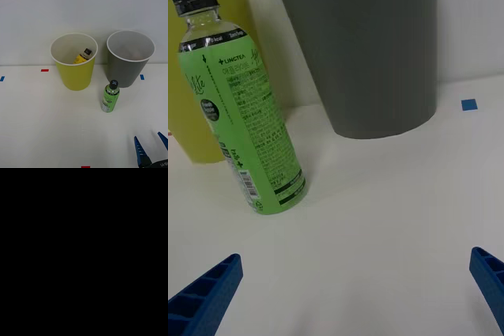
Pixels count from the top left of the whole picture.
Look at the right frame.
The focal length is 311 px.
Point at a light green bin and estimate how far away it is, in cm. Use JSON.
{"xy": [185, 118], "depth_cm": 41.2}
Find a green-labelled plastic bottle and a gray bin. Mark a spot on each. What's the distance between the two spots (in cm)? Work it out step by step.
Green-labelled plastic bottle: at (241, 102), depth: about 25.1 cm
Gray bin: at (365, 19), depth: about 32.1 cm
Gap across the image: about 14.5 cm
Depth gap = 32.1 - 25.1 = 7.0 cm
Total distance = sqrt(gap across the image^2 + depth gap^2) = sqrt(14.5^2 + 7.0^2) = 16.1 cm
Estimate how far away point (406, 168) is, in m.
0.329
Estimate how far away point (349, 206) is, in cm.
29.7
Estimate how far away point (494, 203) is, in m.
0.257
